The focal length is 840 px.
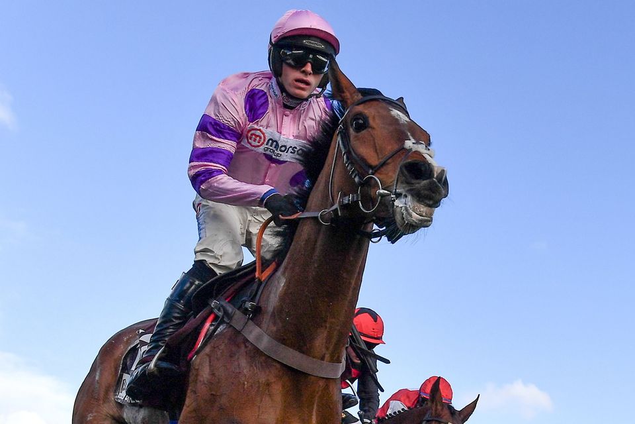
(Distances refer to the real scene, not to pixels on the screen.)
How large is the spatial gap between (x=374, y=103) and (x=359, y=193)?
2.57 ft

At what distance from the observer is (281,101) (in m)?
7.51

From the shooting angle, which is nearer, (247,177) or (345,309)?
(345,309)

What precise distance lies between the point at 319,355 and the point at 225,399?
736mm

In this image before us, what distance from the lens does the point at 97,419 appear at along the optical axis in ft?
27.1

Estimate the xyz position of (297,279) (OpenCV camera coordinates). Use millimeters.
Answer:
(-144, 494, 6219)

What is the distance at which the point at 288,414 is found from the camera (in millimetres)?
5844

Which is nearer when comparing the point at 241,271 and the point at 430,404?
the point at 241,271

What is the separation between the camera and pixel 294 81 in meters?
7.40

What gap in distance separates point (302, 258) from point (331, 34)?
85.9 inches

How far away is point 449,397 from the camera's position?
12055 millimetres

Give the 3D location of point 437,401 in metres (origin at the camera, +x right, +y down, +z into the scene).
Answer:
(1.52, 2.41, 10.73)

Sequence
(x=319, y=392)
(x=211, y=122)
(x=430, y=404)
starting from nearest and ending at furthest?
(x=319, y=392)
(x=211, y=122)
(x=430, y=404)

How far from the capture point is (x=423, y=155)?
564 centimetres

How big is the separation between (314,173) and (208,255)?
1153mm

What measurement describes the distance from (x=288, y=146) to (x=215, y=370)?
2210 millimetres

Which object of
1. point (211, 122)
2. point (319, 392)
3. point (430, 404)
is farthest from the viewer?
point (430, 404)

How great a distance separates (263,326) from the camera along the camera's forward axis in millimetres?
6227

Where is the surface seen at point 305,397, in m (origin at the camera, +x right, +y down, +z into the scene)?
(-0.08, 1.31, 5.96)

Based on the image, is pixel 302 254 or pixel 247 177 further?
pixel 247 177

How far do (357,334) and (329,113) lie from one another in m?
1.93

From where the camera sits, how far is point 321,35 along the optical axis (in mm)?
7297

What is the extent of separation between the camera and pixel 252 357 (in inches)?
239
